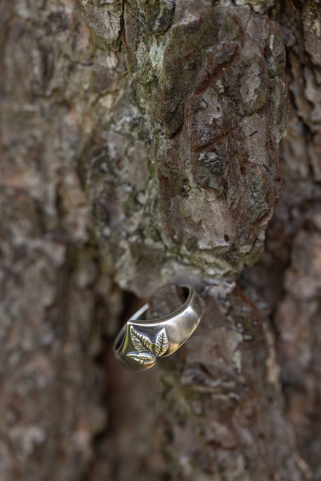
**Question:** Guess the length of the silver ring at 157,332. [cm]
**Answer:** 2.1 centimetres

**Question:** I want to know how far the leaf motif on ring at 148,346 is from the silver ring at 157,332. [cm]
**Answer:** 0.4 centimetres

